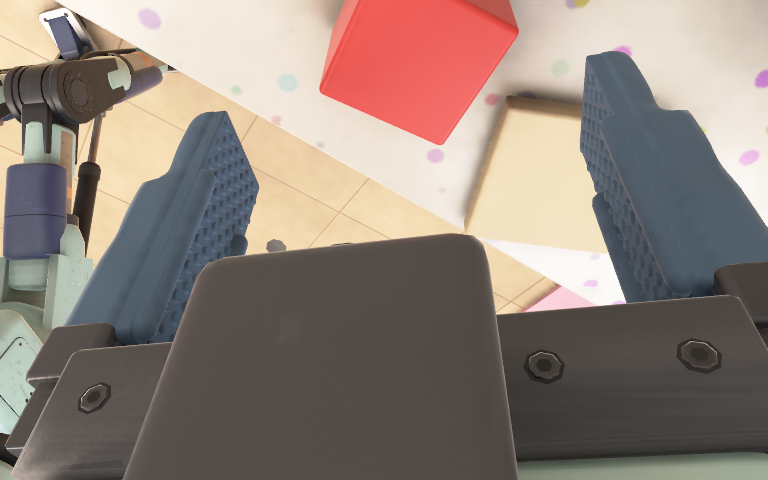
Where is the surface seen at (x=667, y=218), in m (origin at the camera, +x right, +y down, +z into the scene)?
(0.049, -0.004, 0.095)

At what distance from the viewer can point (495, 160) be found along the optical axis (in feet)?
0.801

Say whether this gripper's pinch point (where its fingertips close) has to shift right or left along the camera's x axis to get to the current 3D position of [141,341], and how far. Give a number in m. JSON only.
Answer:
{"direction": "left", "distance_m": 0.051}

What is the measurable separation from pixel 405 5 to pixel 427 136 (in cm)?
4.6

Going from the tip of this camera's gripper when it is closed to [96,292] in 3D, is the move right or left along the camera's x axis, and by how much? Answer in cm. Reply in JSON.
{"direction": "left", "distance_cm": 6.2}

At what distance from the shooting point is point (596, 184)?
13.9 cm

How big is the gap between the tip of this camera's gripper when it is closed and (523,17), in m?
0.091

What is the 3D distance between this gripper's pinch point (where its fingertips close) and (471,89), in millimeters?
38

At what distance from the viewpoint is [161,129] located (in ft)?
4.156

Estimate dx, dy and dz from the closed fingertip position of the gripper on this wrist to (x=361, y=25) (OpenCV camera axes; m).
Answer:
(-0.013, -0.033, 0.012)

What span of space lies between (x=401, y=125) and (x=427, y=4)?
1.65 inches

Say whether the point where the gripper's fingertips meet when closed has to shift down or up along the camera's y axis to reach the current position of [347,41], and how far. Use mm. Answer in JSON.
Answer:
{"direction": "up", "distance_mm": 30}

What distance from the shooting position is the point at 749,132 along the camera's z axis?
0.243 metres

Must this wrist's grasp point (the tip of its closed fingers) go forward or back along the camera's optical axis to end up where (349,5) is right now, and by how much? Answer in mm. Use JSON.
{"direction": "forward", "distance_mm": 29}

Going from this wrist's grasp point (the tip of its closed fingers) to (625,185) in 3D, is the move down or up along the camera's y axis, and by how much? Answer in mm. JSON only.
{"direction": "down", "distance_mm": 21}

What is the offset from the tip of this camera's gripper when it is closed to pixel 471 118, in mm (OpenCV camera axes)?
(32, -22, 88)

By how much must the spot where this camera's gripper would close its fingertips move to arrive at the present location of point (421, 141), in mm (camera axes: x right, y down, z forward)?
(11, -13, 98)

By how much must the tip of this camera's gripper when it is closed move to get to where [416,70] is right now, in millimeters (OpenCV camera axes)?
(4, -23, 22)

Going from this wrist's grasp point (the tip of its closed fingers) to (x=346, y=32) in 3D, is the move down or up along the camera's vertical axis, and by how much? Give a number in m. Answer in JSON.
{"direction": "up", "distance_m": 0.032}

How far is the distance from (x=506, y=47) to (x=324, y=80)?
0.192 ft
